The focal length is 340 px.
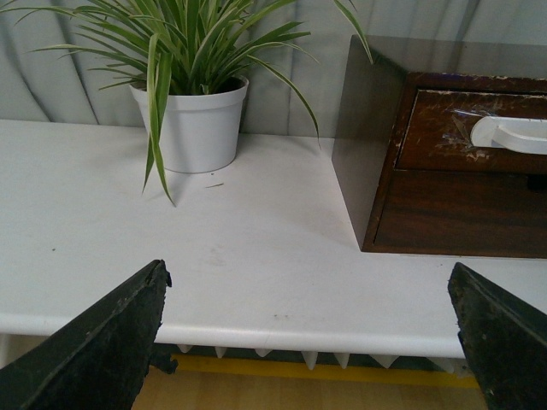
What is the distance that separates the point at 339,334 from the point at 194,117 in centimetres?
35.1

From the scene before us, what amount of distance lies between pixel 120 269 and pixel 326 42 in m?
0.49

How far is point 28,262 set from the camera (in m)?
0.37

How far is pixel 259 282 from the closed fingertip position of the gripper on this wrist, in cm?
27.0

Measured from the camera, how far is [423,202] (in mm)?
369

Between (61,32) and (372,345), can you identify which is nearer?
(372,345)

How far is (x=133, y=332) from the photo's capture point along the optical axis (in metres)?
0.08

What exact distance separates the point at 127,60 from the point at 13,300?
0.35 metres

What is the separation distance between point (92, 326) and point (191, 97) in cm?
44.2

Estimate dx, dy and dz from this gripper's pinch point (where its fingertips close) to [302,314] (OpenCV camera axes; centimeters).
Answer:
(2.0, 8.1, 23.1)

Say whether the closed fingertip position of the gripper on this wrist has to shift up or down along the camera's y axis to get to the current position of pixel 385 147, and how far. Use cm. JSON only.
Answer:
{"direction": "up", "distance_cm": 8.4}

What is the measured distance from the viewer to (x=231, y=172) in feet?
1.86

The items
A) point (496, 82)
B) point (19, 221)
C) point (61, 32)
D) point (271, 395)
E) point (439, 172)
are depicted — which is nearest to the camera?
point (496, 82)

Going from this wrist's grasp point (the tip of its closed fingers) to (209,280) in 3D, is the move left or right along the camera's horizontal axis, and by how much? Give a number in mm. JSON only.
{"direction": "left", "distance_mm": 77}

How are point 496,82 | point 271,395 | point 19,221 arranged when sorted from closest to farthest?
1. point 496,82
2. point 19,221
3. point 271,395

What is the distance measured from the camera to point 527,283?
0.38 meters

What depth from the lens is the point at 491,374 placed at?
83 millimetres

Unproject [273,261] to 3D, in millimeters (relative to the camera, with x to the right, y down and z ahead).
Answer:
(-1, 60, 393)

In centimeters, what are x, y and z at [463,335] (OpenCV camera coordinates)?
(5.2, 3.4, 9.2)

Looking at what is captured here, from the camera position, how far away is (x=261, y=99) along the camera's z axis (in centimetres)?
65.0

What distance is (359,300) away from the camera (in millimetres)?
352

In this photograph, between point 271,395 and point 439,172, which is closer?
point 439,172

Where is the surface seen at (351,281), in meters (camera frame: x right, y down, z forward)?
(0.086, 0.078, 0.373)

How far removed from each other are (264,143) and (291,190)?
179 mm

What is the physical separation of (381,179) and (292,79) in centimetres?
34.7

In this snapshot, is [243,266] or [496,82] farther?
[243,266]

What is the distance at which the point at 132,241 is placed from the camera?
1.340 ft
